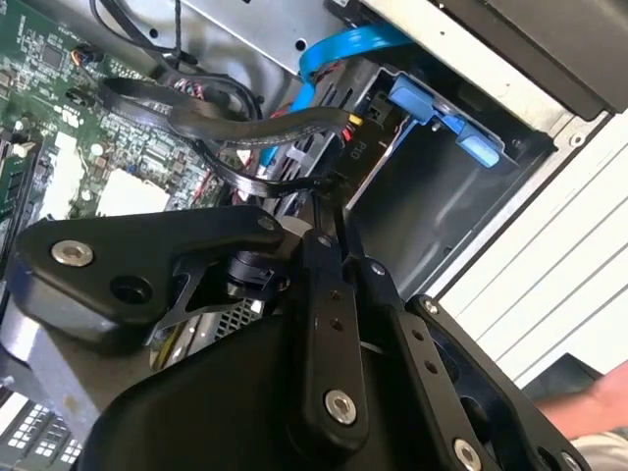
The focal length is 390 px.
Q1. Looking at this photo, what's the depth of the point at (415, 146)? (Unit: inches) A rough figure will do. Leave out the unit.
A1. 10

Q2. Not the pixel distance, the real one: how far is the point at (88, 446) from the point at (478, 228)? (Unit: inches) A rough figure will do. Leave out the unit.
A2. 6

Q3. depth of the point at (515, 38)
(Unit: inches) A rough figure will do. Leave out the unit.
A3. 5

Q4. In this picture, how far from the camera is the point at (478, 228)? (Unit: inches) A rough figure will do. Leave out the unit.
A4. 6

Q5. Estimate how far from the lens the point at (88, 446) is. (Unit: inches) A rough figure will do. Leave out the unit.
A5. 2

Q6. Which is farther away in this picture, the point at (414, 349) or the point at (97, 317)?
A6. point at (414, 349)

Q7. How far does the camera sit from the point at (147, 296)? (Unit: inches) A rough figure will do. Leave out the unit.
A7. 3

